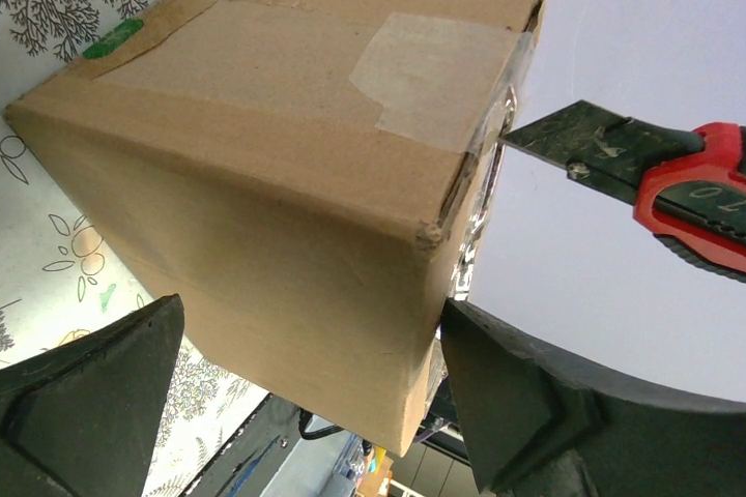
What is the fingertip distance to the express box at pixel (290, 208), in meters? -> About 0.070 meters straight-line.
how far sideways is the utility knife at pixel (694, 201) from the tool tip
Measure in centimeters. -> For the utility knife at pixel (694, 201): 9.1 centimeters right.
